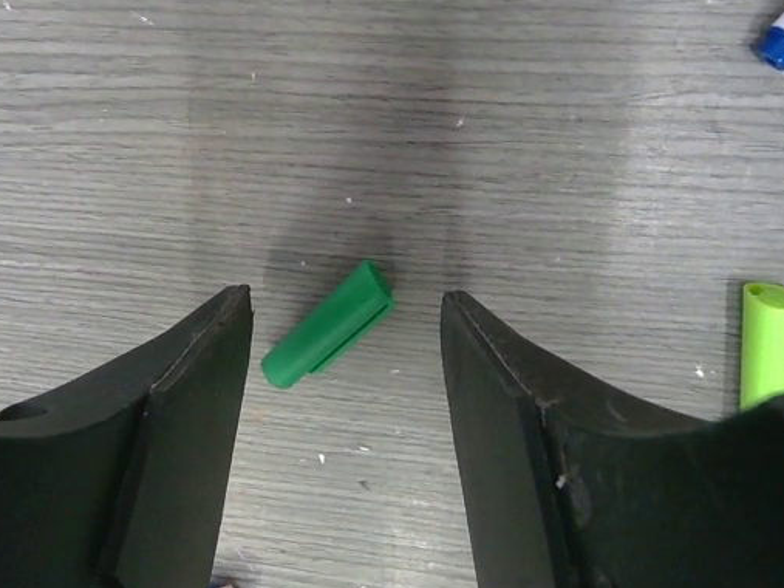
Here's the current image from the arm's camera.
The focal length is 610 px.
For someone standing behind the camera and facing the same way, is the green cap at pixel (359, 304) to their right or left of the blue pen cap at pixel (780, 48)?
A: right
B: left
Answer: B
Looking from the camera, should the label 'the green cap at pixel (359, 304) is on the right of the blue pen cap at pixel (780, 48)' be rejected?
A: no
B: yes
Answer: B
